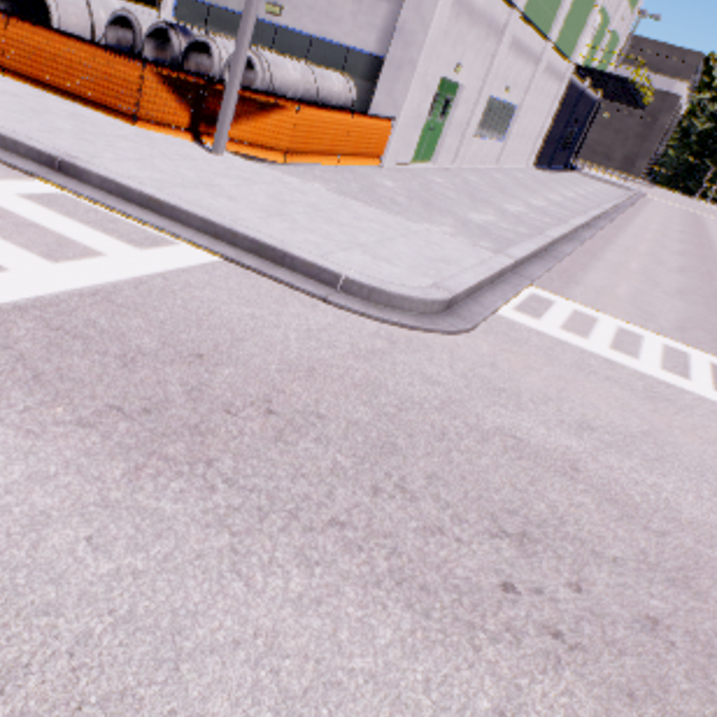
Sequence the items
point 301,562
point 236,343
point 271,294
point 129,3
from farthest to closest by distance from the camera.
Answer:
point 129,3, point 271,294, point 236,343, point 301,562

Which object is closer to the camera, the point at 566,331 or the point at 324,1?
the point at 566,331

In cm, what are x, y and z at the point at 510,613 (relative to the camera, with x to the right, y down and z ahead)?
(84, 144, 415)

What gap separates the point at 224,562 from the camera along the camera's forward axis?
3667 mm

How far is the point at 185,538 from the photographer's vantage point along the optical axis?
3.73 metres

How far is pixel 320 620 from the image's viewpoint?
3509mm

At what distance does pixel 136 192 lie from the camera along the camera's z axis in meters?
9.66

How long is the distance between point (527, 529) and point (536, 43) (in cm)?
3247

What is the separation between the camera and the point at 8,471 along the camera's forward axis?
12.2ft

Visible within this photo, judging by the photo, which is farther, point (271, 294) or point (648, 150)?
point (648, 150)

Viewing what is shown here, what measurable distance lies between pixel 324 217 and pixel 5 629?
31.9 feet

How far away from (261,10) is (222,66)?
6.56 m

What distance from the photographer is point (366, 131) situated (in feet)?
66.3

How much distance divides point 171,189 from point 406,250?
3.49 metres

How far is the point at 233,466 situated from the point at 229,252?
4.91 m

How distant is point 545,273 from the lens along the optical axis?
15.2 metres

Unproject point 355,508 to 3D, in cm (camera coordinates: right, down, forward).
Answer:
(-3, 96, 464)

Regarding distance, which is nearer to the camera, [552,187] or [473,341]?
[473,341]

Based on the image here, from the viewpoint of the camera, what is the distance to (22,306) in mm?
5804

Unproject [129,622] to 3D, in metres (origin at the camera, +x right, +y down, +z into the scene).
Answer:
(-1.01, 1.16, 3.03)

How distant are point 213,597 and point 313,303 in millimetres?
5371

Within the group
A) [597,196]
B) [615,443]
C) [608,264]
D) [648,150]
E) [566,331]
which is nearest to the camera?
[615,443]

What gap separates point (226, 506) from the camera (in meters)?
4.16
